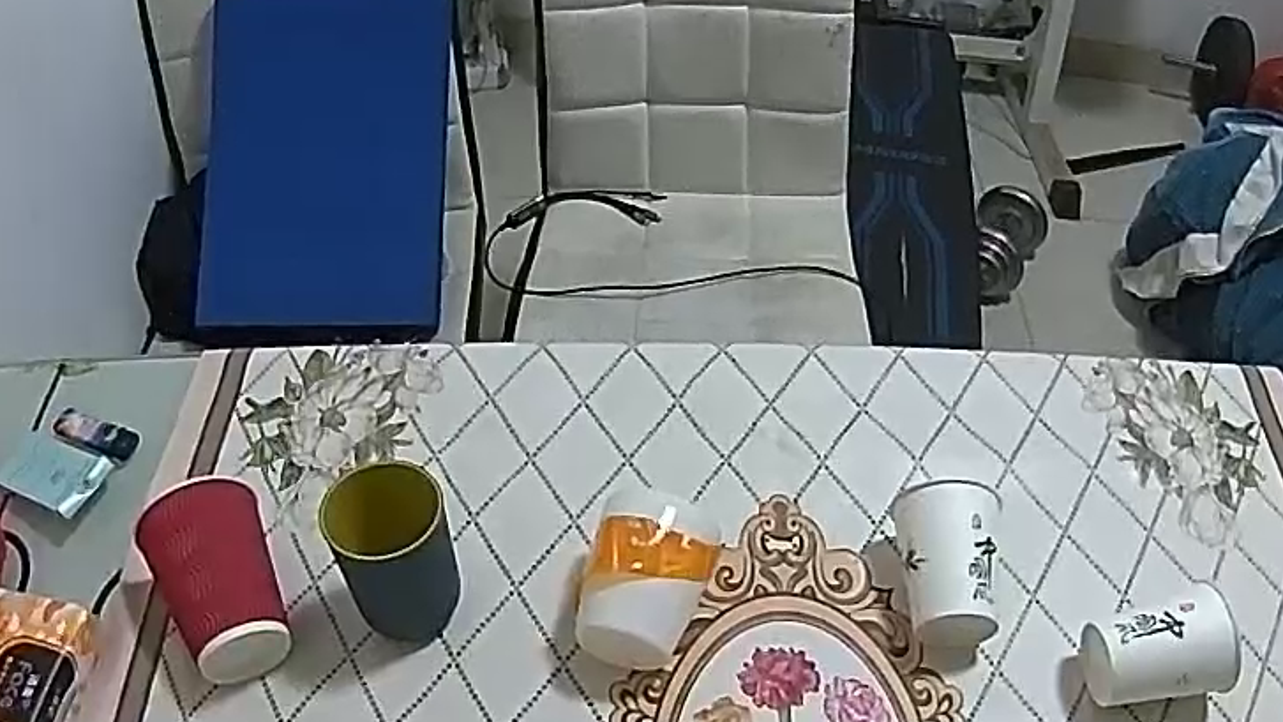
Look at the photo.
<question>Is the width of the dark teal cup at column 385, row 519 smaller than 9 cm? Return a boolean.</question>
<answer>True</answer>
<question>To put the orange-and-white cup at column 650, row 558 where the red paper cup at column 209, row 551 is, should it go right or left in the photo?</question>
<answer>Left</answer>
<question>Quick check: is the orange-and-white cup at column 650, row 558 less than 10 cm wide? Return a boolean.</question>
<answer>True</answer>
